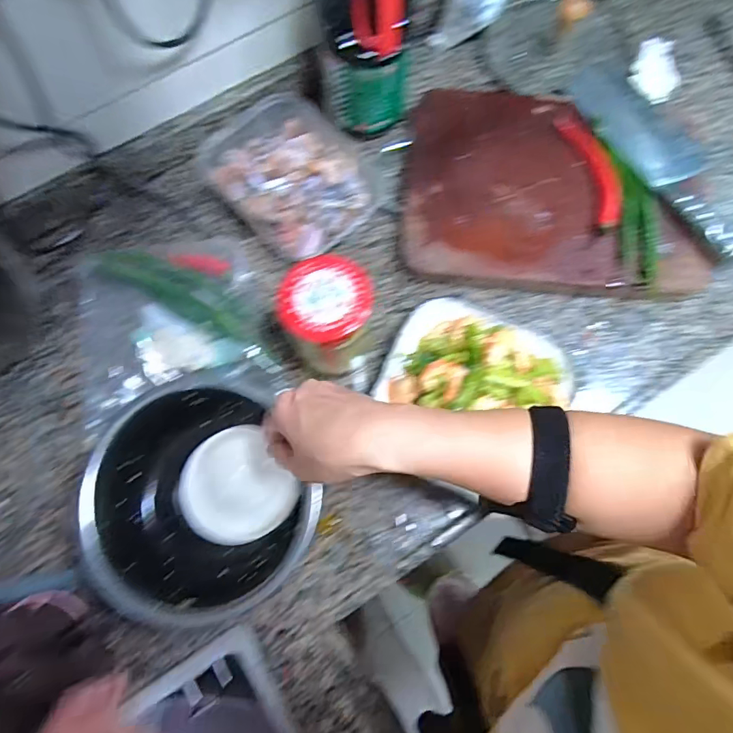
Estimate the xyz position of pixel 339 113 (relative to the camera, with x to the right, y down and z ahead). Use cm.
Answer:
(-3.5, -32.7, 60.5)

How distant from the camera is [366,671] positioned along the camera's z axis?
1104 millimetres

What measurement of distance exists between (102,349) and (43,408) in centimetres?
9.2

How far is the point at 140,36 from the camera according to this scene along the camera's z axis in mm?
453

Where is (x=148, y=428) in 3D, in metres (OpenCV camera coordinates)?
(-0.237, 0.067, 0.510)

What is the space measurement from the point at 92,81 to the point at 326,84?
0.25 metres

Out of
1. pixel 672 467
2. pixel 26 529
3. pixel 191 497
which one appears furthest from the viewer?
pixel 26 529

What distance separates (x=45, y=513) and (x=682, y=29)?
41.53 inches

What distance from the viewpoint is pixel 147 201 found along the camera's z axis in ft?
1.98

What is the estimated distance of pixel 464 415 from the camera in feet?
0.98

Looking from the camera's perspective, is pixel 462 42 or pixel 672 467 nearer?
pixel 672 467

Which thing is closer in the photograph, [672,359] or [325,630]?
[325,630]

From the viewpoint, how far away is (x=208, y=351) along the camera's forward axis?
1.770ft

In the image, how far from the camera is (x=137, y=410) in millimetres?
469

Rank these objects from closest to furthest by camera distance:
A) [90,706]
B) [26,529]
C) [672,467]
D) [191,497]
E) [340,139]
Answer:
[672,467], [90,706], [191,497], [26,529], [340,139]

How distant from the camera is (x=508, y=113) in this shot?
60.6 centimetres

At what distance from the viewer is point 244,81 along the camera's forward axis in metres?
0.57

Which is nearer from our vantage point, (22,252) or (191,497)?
(191,497)

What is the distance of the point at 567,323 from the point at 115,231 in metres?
0.57

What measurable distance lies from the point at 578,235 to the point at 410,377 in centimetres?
26.9

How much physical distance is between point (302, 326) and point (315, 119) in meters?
0.34

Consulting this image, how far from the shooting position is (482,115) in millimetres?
606

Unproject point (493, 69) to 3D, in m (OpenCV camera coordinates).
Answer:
(0.177, -0.415, 0.655)
